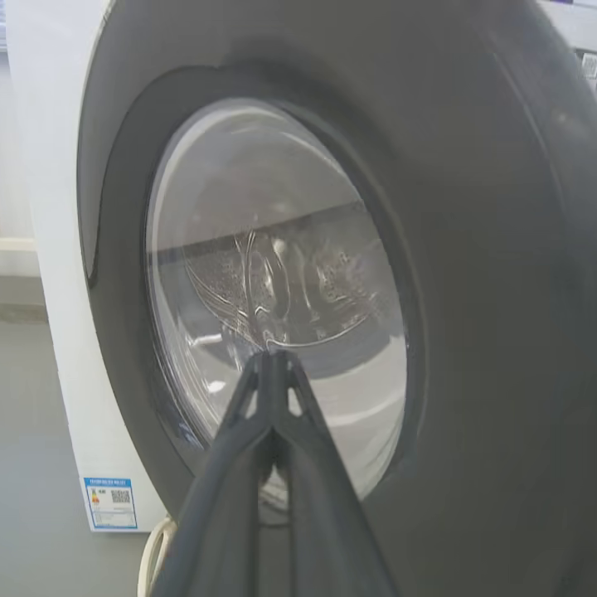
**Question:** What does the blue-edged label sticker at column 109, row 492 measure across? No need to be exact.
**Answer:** 65 mm.

